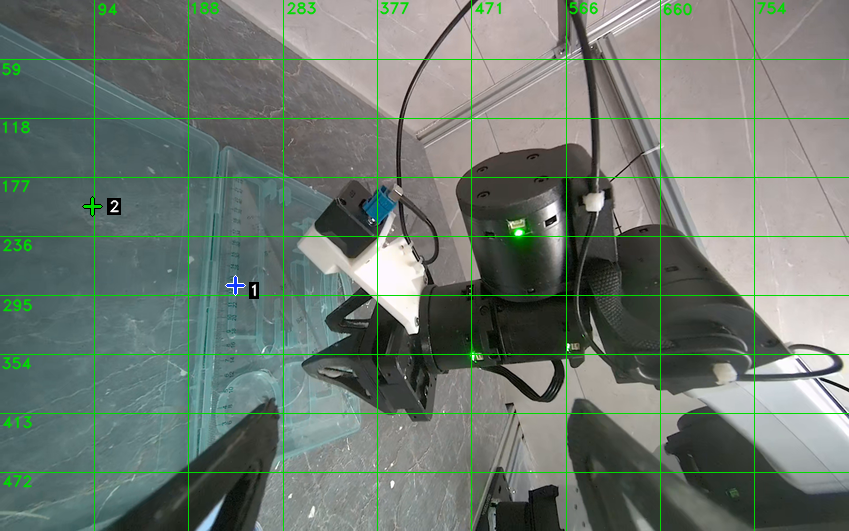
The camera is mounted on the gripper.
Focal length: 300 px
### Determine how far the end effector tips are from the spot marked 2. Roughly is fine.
Approx. 0.24 m

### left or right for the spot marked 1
Left

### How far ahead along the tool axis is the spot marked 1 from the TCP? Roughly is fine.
Approx. 0.15 m

